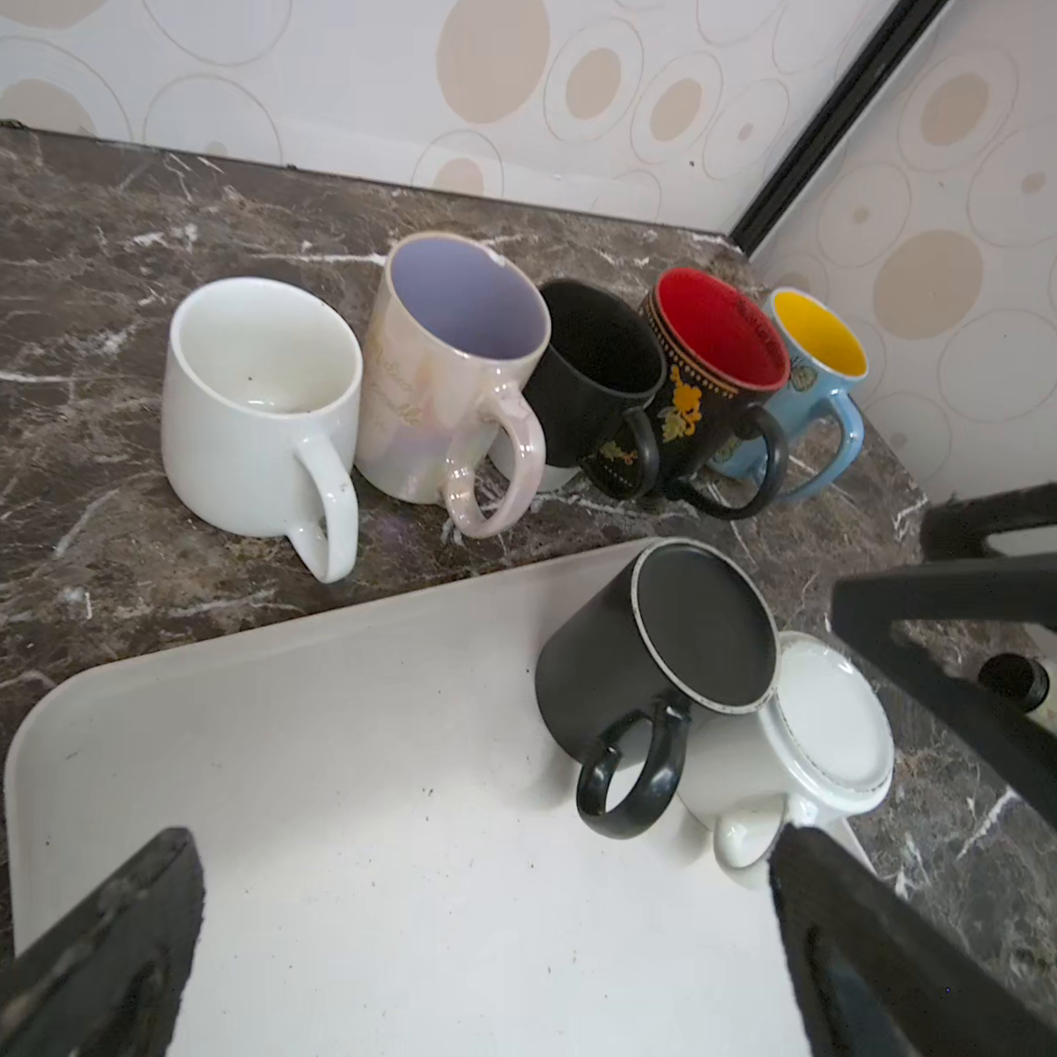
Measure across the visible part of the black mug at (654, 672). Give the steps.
Physical size ≈ 12.0 cm
Endpoints: (576, 758), (745, 574)
Size in the image = √((745 - 576)² + (758 - 574)²) = 250 px
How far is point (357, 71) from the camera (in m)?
0.483
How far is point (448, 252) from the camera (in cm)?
31.0
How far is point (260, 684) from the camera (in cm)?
27.1
